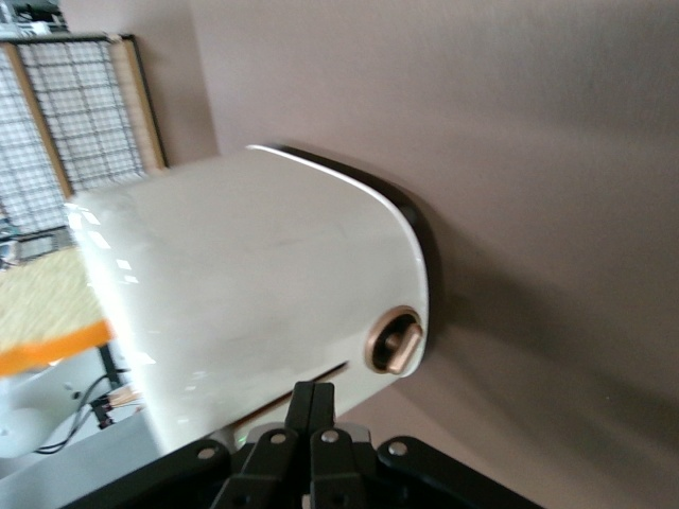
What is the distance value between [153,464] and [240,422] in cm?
7.9

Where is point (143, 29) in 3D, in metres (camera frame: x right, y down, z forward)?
(-0.271, -0.307, 0.548)

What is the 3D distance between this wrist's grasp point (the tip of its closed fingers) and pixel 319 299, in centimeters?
4.7

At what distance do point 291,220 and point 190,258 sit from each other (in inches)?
2.08

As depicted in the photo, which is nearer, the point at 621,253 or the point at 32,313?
the point at 621,253

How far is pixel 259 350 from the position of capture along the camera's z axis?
173 mm

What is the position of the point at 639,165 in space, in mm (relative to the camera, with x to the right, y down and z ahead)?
(101, -31, 139)

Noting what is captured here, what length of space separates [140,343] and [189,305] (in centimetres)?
2.3

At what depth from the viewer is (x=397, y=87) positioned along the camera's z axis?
216mm

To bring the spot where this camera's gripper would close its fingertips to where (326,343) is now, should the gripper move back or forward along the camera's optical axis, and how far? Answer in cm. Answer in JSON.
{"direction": "forward", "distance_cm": 3.8}

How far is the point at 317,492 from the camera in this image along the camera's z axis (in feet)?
0.260

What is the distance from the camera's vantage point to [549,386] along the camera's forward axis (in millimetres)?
199

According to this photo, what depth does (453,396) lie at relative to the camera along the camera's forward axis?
0.263m

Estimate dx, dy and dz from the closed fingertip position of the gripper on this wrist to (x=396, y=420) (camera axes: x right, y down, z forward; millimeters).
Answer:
(52, 82, 179)

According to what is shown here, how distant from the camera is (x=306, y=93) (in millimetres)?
286

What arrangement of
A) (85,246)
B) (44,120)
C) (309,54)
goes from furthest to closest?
(44,120), (309,54), (85,246)

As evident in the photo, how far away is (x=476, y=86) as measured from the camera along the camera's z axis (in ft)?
0.585

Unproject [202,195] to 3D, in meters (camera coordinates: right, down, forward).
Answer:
(-0.084, -0.035, 0.241)

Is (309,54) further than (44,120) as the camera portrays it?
No

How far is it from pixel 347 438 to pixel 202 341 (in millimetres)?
82

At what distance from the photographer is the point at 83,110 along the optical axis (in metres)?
0.683

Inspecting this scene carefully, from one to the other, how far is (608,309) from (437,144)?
0.107 metres

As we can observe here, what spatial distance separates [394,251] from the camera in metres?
0.211

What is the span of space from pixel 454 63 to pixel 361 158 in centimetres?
8.9

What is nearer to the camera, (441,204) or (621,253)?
(621,253)

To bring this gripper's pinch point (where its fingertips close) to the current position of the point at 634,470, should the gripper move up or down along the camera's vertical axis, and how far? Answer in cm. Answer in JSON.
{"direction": "down", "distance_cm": 4.1}

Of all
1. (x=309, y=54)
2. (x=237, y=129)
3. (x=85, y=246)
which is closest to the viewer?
(x=85, y=246)
